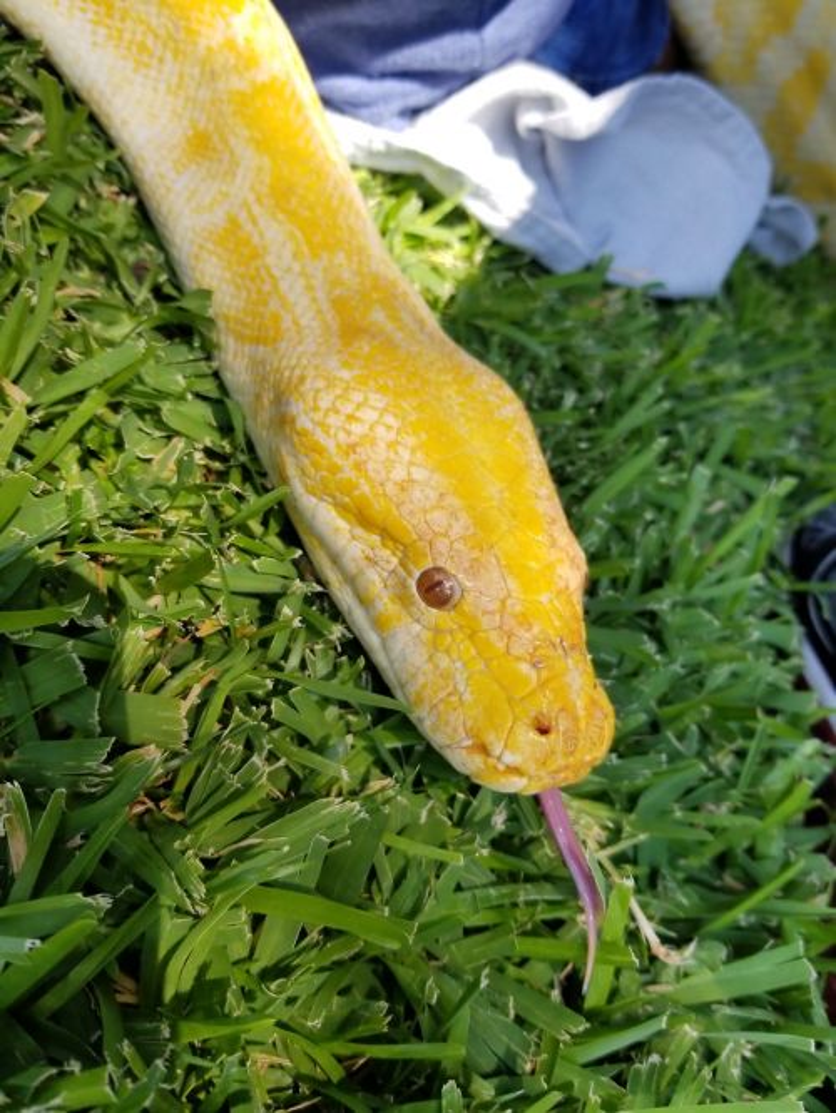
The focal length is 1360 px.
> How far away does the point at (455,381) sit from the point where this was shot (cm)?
About 46.9 cm from the camera.
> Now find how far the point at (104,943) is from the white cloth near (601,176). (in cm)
Roughly 47.3 cm in a straight line.
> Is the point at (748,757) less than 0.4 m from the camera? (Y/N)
N
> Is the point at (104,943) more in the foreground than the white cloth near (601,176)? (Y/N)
Y
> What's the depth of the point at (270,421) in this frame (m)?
Its depth is about 0.475 m.
